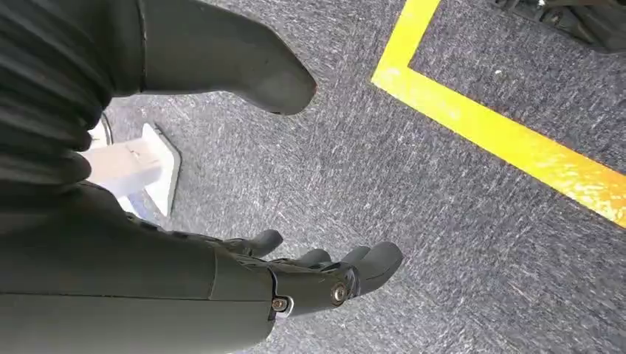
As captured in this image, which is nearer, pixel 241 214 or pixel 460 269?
pixel 460 269

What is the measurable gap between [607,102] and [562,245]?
0.23 m

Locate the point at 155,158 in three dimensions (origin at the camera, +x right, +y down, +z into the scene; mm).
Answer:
(-636, -85, 1279)

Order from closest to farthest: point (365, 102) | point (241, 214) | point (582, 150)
point (582, 150) < point (365, 102) < point (241, 214)

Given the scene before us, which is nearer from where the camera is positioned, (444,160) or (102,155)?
(444,160)

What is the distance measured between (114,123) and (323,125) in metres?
1.27

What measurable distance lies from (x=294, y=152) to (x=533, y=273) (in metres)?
0.57

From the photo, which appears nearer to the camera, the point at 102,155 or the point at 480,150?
the point at 480,150

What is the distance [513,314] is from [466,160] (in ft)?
0.96

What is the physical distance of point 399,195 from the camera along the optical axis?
674mm

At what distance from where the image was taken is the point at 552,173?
1.647 feet

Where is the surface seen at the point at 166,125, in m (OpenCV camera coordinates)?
(-0.570, -0.211, 1.233)

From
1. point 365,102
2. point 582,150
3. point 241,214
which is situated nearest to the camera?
point 582,150

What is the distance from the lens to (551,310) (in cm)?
53.7

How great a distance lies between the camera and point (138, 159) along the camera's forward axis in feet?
4.08

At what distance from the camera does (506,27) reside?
0.51 m

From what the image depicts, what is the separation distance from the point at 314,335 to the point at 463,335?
0.43m

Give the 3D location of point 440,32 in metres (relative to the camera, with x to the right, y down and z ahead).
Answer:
(0.227, -0.264, 0.569)

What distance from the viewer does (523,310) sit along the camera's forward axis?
564mm

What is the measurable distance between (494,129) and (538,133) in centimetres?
6.4

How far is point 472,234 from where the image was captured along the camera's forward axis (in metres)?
0.60

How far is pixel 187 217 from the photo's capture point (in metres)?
1.26

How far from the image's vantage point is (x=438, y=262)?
2.123 ft
